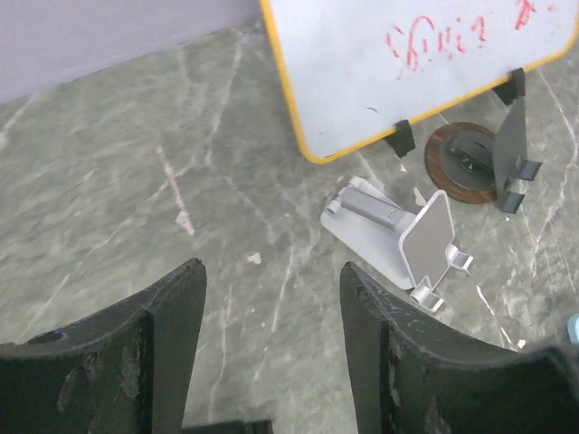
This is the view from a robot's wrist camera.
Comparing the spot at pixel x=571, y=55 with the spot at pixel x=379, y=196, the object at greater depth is the spot at pixel x=571, y=55.
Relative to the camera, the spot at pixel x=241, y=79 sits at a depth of 438 millimetres.
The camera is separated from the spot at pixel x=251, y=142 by 413 millimetres.
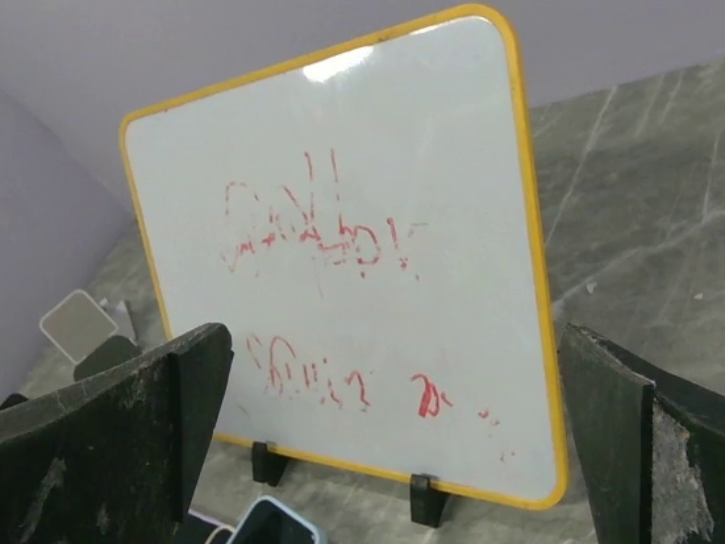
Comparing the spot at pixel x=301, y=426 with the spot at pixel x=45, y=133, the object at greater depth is the spot at pixel x=45, y=133.
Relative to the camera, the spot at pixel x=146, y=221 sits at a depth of 491 millimetres.
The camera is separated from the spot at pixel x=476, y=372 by 325 millimetres.
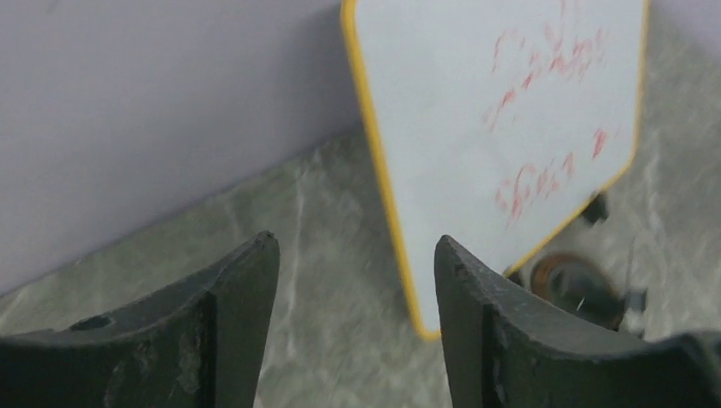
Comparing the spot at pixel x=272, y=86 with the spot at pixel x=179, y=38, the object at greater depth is the spot at pixel x=272, y=86.
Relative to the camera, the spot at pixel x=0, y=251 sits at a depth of 322 millimetres.
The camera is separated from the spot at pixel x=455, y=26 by 277 millimetres.
